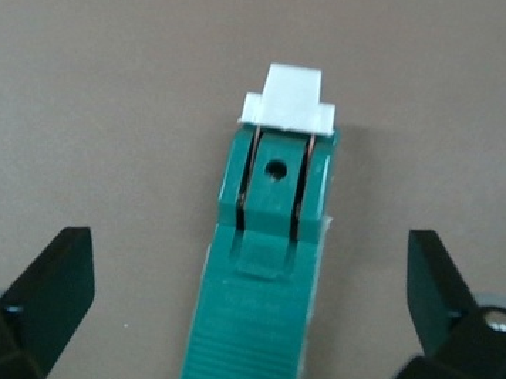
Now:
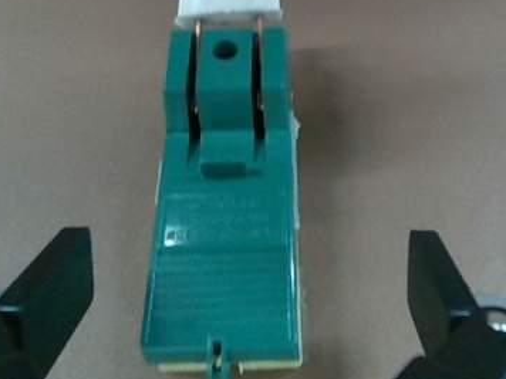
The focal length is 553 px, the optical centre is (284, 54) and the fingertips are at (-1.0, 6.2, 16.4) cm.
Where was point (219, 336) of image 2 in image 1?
out of view
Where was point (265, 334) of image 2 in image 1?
out of view
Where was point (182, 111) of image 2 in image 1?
[232, 212]
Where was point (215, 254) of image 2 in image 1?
[238, 348]
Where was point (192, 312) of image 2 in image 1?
out of view
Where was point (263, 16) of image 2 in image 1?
[316, 135]
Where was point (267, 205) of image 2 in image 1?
[287, 312]
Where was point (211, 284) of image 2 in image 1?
[231, 372]
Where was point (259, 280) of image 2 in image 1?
[269, 378]
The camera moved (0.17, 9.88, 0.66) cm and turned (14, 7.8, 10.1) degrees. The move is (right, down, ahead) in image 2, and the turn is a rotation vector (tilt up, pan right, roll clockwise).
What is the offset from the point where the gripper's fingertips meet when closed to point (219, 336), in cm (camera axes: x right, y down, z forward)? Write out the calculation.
Same point in image 1: out of view, so can't triangulate
Estimated depth ≈ 14.8 cm
Right of the camera = (x - centre x) * depth / focal length = (219 - 284) * 14.8 / 553 = -1.7 cm
Down from the camera = (y - centre y) * depth / focal length = (336 - 54) * 14.8 / 553 = 7.5 cm
From the fingertips = (right, down, depth) - fingertips = (-1.7, 7.5, 14.8) - (-1.0, 6.2, 16.4) = (-0.7, 1.3, -1.6) cm
Between the fingers? maybe
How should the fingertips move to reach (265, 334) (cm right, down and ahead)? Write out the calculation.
Same point in image 1: out of view, so can't triangulate
Estimated depth ≈ 14.8 cm
Right of the camera = (x - centre x) * depth / focal length = (265 - 284) * 14.8 / 553 = -0.5 cm
Down from the camera = (y - centre y) * depth / focal length = (334 - 54) * 14.8 / 553 = 7.5 cm
From the fingertips = (right, down, depth) - fingertips = (-0.5, 7.5, 14.8) - (-1.0, 6.2, 16.4) = (0.5, 1.3, -1.6) cm
Between the fingers? maybe
